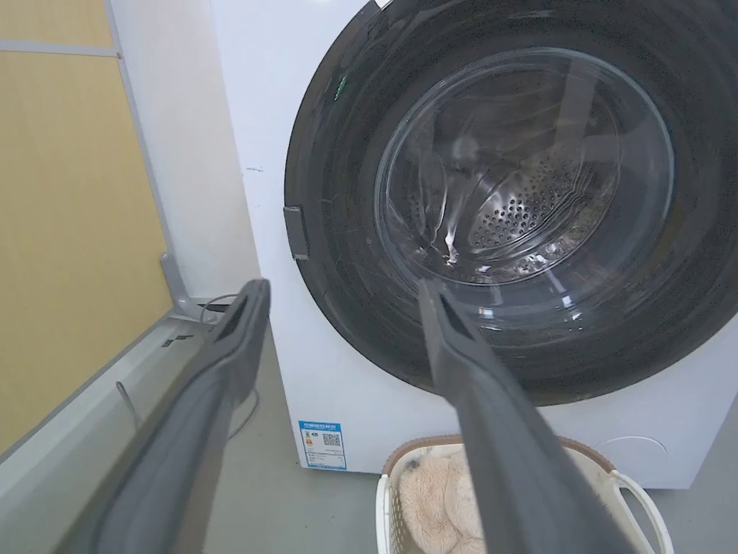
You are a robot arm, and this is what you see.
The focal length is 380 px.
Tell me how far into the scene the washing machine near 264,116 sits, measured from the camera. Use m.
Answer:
Measured from the camera, the washing machine near 264,116 is 0.395 m away.
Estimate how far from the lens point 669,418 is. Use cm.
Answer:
Point 669,418 lies at roughly 51.3 cm from the camera.
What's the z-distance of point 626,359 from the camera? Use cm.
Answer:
The range from the camera to point 626,359 is 43.4 cm.
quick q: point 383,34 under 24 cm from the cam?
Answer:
No.
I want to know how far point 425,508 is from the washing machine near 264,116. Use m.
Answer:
The estimated distance from the washing machine near 264,116 to point 425,508 is 0.515 m.
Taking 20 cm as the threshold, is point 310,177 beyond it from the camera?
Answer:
Yes.
